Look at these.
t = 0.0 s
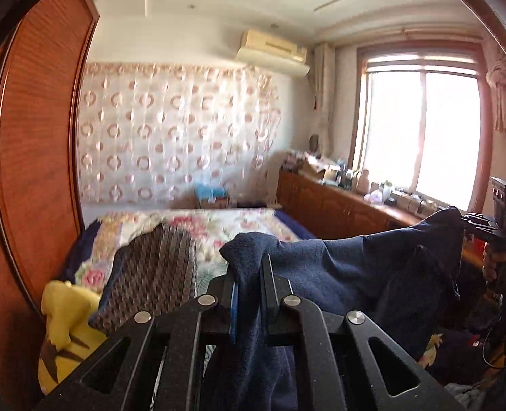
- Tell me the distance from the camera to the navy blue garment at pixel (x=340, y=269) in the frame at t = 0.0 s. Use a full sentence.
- The distance between the lens and the navy blue garment at pixel (x=340, y=269) in the frame at t = 0.0 s is 0.14 m.
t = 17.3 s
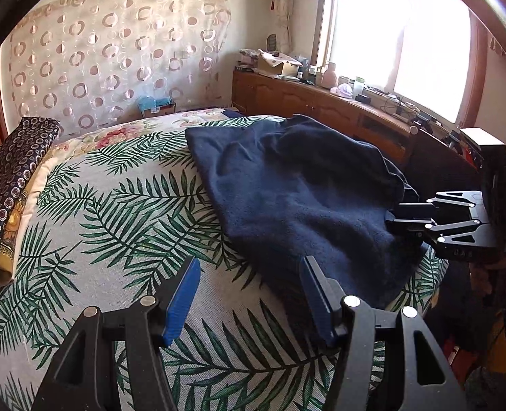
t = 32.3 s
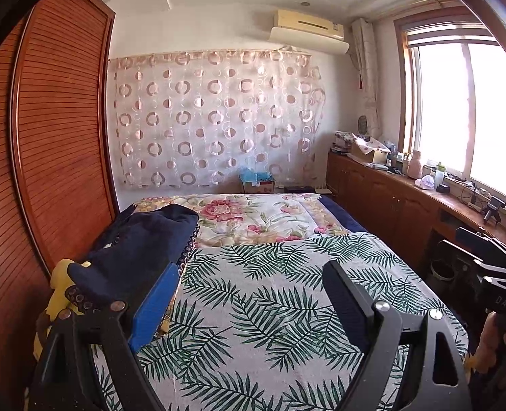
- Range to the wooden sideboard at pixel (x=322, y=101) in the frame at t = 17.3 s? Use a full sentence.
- The wooden sideboard at pixel (x=322, y=101) in the frame at t = 17.3 s is at a depth of 1.24 m.
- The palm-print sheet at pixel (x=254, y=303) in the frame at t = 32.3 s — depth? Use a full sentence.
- The camera is separated from the palm-print sheet at pixel (x=254, y=303) in the frame at t = 32.3 s by 0.33 m.
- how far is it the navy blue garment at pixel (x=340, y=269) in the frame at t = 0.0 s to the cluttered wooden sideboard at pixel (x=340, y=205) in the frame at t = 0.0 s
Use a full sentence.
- A straight line from the navy blue garment at pixel (x=340, y=269) in the frame at t = 0.0 s to the cluttered wooden sideboard at pixel (x=340, y=205) in the frame at t = 0.0 s would be 1.72 m long.
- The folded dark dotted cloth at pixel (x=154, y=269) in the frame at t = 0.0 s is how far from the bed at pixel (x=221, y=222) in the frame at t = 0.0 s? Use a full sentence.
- The distance separating the bed at pixel (x=221, y=222) in the frame at t = 0.0 s and the folded dark dotted cloth at pixel (x=154, y=269) in the frame at t = 0.0 s is roughly 1.05 m.
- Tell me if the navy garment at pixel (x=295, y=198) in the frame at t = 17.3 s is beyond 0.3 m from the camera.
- No.
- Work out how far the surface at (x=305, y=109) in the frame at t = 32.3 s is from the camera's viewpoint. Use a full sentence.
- The distance between the lens and the surface at (x=305, y=109) in the frame at t = 32.3 s is 1.98 m.
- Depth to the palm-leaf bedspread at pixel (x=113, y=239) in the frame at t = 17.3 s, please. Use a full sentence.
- The scene depth at the palm-leaf bedspread at pixel (x=113, y=239) in the frame at t = 17.3 s is 0.17 m.
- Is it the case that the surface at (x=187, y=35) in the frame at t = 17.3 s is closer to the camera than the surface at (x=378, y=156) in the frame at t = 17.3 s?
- No.
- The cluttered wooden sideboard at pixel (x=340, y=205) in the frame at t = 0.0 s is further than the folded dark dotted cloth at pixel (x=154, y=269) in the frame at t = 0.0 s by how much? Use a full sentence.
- Behind the folded dark dotted cloth at pixel (x=154, y=269) in the frame at t = 0.0 s, at a greater camera distance, sits the cluttered wooden sideboard at pixel (x=340, y=205) in the frame at t = 0.0 s, by 1.32 m.
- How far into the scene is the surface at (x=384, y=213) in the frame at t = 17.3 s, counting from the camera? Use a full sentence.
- The z-distance from the camera to the surface at (x=384, y=213) in the frame at t = 17.3 s is 0.22 m.
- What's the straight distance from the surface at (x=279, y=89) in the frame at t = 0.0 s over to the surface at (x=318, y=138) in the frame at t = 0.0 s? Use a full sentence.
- The surface at (x=279, y=89) in the frame at t = 0.0 s and the surface at (x=318, y=138) in the frame at t = 0.0 s are 0.75 m apart.
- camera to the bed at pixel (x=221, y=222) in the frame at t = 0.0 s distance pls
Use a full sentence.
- The distance from the camera to the bed at pixel (x=221, y=222) in the frame at t = 0.0 s is 1.44 m.
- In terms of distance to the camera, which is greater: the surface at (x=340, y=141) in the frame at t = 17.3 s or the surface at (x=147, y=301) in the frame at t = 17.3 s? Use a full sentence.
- When the surface at (x=340, y=141) in the frame at t = 17.3 s and the surface at (x=147, y=301) in the frame at t = 17.3 s are compared by camera distance, the farther is the surface at (x=340, y=141) in the frame at t = 17.3 s.
